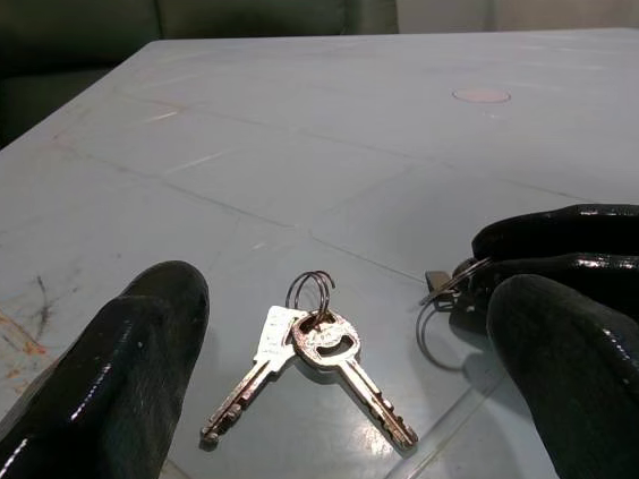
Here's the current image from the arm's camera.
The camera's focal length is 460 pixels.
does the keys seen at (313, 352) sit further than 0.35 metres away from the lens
no
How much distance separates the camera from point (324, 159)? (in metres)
0.288 metres
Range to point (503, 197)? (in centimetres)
23.4 centimetres
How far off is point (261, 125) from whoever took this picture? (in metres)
0.352 metres
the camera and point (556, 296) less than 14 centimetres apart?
yes
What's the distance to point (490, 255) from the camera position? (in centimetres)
15.5 centimetres
